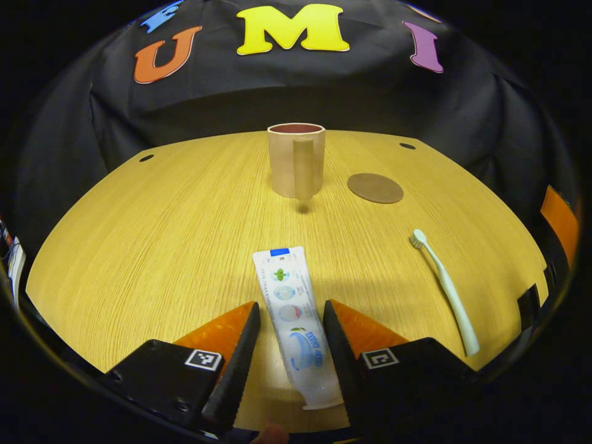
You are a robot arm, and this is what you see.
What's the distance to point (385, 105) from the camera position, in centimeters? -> 52.0 cm
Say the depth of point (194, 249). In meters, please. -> 0.192 m
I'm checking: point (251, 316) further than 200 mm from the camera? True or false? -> false
